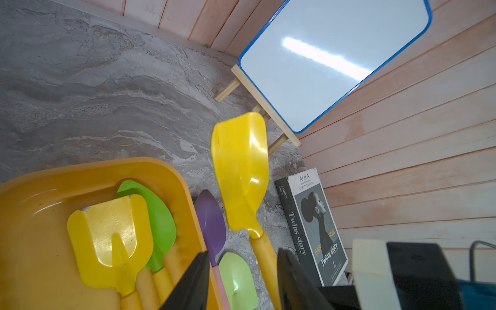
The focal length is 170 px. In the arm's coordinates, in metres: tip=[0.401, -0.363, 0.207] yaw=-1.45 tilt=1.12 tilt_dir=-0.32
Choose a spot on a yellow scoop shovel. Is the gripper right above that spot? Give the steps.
Yellow scoop shovel: at (109, 230)
Where the gripper would land: (150, 256)
Offset right in the picture ≈ -0.049 m
Offset up in the picture ≈ 0.023 m
Picture right, in the arm's axes = (cos(yaw), sin(yaw)) = (cos(-1.45), sin(-1.45)) = (0.121, -0.993)
Picture up, in the arm's axes = (-sin(yaw), cos(yaw)) = (0.993, 0.121)
Move = offset right · picture right + offset up · picture up = -0.049 · (0.121, -0.993) + 0.023 · (0.993, 0.121) = (0.017, 0.051) m
Target = tip + move = (0.401, -0.363) + (0.017, 0.051) = (0.418, -0.312) m
Length of the move = √(0.017² + 0.051²) = 0.054 m
Lined up (within 0.02 m)? 0.054 ≥ 0.02, so no
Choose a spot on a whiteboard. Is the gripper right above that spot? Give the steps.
Whiteboard: at (324, 43)
Where the gripper would land: (150, 256)
Offset right in the picture ≈ 0.168 m
Offset up in the picture ≈ 0.324 m
Picture right, in the arm's axes = (cos(yaw), sin(yaw)) = (cos(-1.45), sin(-1.45)) = (0.121, -0.993)
Picture up, in the arm's axes = (-sin(yaw), cos(yaw)) = (0.993, 0.121)
Move = offset right · picture right + offset up · picture up = 0.168 · (0.121, -0.993) + 0.324 · (0.993, 0.121) = (0.342, -0.128) m
Target = tip + move = (0.401, -0.363) + (0.342, -0.128) = (0.743, -0.491) m
Length of the move = √(0.342² + (-0.128)²) = 0.365 m
Lined up (within 0.02 m)? 0.365 ≥ 0.02, so no
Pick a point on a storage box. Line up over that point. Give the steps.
Storage box: at (321, 252)
Where the gripper would land: (150, 256)
Offset right in the picture ≈ 0.384 m
Offset up in the picture ≈ 0.006 m
Picture right, in the arm's axes = (cos(yaw), sin(yaw)) = (cos(-1.45), sin(-1.45)) = (0.121, -0.993)
Picture up, in the arm's axes = (-sin(yaw), cos(yaw)) = (0.993, 0.121)
Move = offset right · picture right + offset up · picture up = 0.384 · (0.121, -0.993) + 0.006 · (0.993, 0.121) = (0.052, -0.381) m
Target = tip + move = (0.401, -0.363) + (0.052, -0.381) = (0.453, -0.744) m
Length of the move = √(0.052² + (-0.381)²) = 0.385 m
Lined up before the move (within 0.02 m)? 0.385 ≥ 0.02, so no
